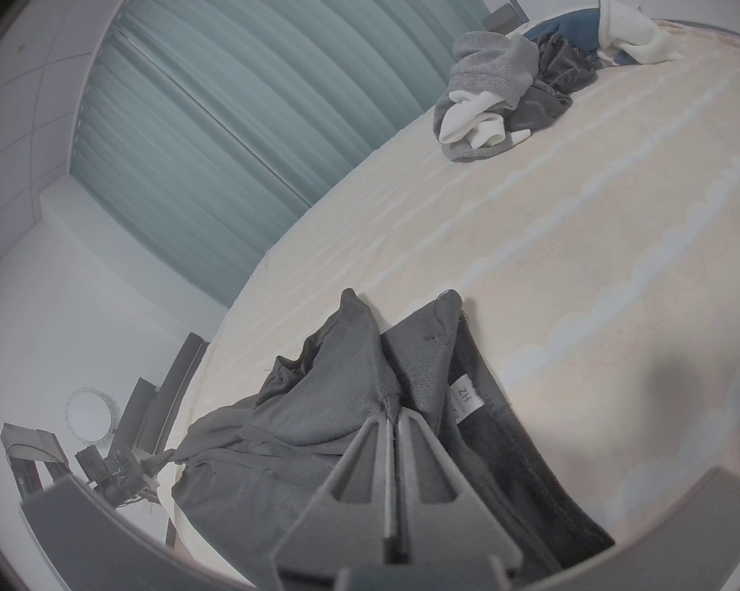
From the camera's point of view, which is nearer: the spot at (256,240) or the spot at (515,401)? Answer in a sentence. Answer: It looks like the spot at (515,401) is nearer.
From the camera's point of view, which is nearer: the spot at (557,131) or the spot at (316,170)? Answer in a sentence. Answer: It looks like the spot at (557,131) is nearer.
From the camera's point of view, which is nearer: the spot at (184,266) or the spot at (445,138)? Answer in a sentence. Answer: It looks like the spot at (445,138) is nearer.
Estimate the distance between the camera and the spot at (218,195). Answer in a sentence. Answer: That's 1.53 m.
